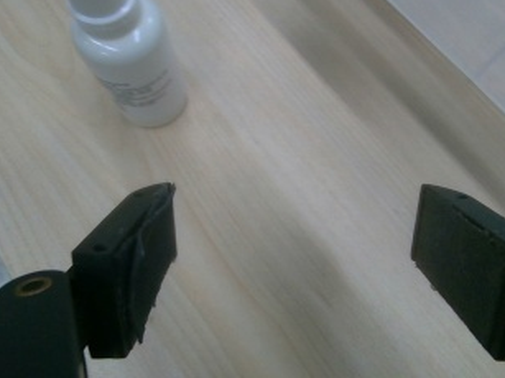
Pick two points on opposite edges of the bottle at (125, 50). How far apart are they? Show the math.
Physical size ≈ 2.7 cm
Opposite edges: (86, 62), (168, 38)
Size in pixels = √((168 - 86)² + (62 - 38)²) = 85 px
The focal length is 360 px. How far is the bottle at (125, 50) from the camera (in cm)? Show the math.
Distance = focal length × physical size / size in pixels = 360 × 2.7 / 85 = 11.4 cm
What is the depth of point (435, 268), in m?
0.091
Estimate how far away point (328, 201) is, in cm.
15.3
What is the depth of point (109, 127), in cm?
15.8
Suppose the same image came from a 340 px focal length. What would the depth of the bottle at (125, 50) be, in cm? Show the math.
Distance = focal length × physical size / size in pixels = 340 × 2.7 / 85 = 10.8 cm
